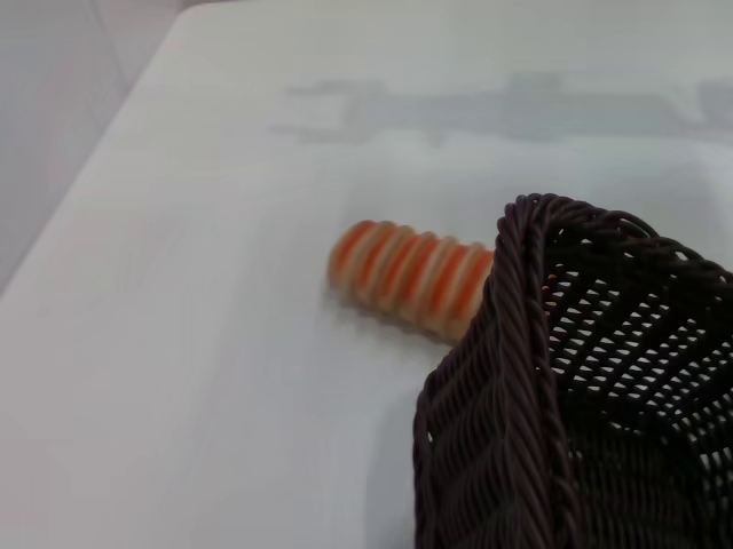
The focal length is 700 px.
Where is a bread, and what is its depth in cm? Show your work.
Location: (410, 275)
Edge pixels: (389, 317), (424, 232)
Span in the image = √((424 - 389)² + (317 - 232)²) = 92 px
Physical span ≈ 6.2 cm
Distance from the camera = focal length × physical span / span in the image = 700 × 6.2 / 92 = 47.2 cm
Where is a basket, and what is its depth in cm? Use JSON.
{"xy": [572, 376], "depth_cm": 40.2}
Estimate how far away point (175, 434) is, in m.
0.441
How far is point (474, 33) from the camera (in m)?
0.708
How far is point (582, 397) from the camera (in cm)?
40.6
